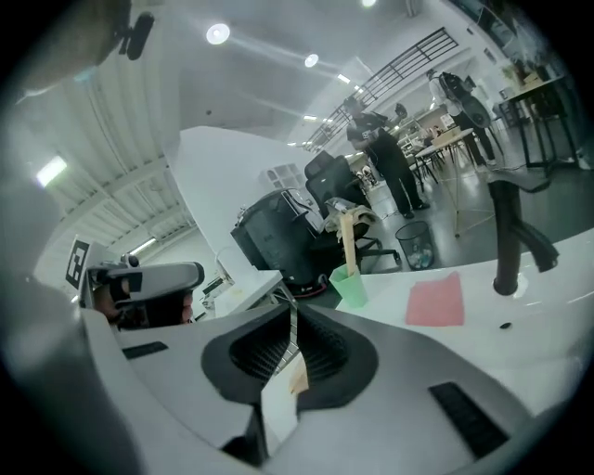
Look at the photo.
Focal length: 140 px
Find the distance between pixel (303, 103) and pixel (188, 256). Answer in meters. 7.10 meters.
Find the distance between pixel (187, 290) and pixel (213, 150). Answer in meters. 3.07 meters.
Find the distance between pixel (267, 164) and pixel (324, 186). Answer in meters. 2.00 meters.
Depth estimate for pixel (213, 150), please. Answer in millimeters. 2222 millimeters.
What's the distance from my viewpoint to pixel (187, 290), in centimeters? 11 centimeters.
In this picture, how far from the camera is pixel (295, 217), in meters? 1.27 meters.
